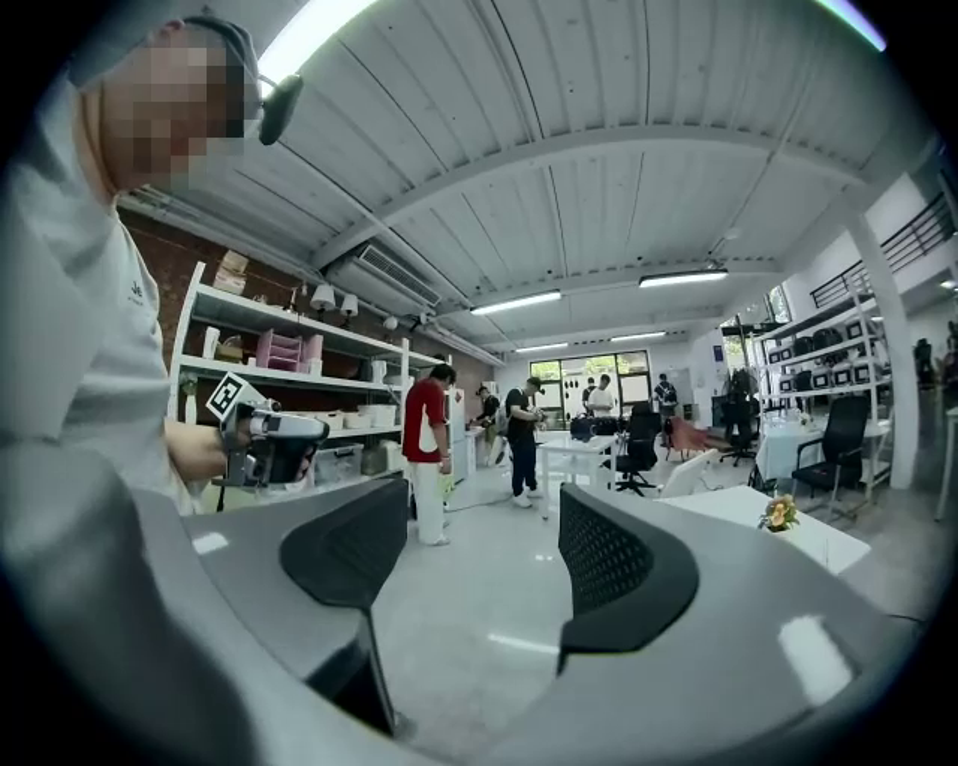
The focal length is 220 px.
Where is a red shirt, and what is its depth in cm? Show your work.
Position in the image: (424, 400)
Edges: (421, 461), (427, 379)
Apparent span = sqrt((427 - 421)^2 + (461 - 379)^2) = 82 px
Actual span ≈ 62.8 cm
Depth = focal length * actual span / apparent span = 220 * 62.8 / 82 = 168.5 cm
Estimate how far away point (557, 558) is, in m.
1.413
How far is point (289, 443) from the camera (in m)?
0.239
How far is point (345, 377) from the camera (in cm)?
234.5
